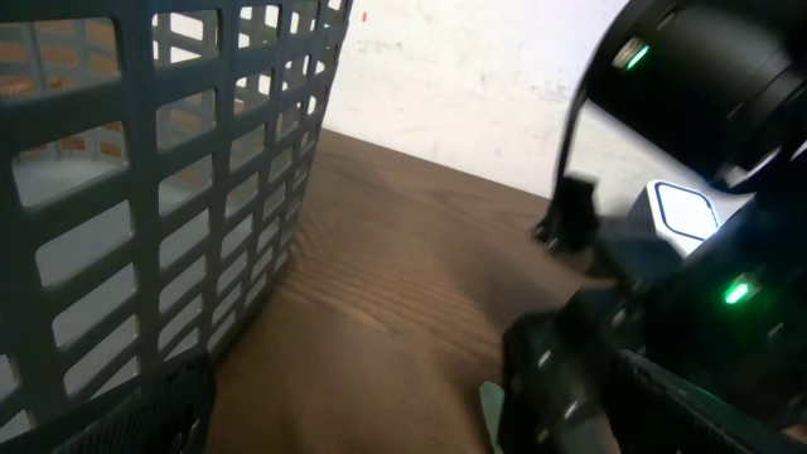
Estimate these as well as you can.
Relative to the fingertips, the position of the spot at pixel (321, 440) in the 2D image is lower.
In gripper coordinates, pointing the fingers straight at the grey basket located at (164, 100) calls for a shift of 0.064 meters left and 0.055 meters up.
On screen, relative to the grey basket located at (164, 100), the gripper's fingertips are lower.
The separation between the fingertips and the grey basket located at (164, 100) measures 0.094 meters.
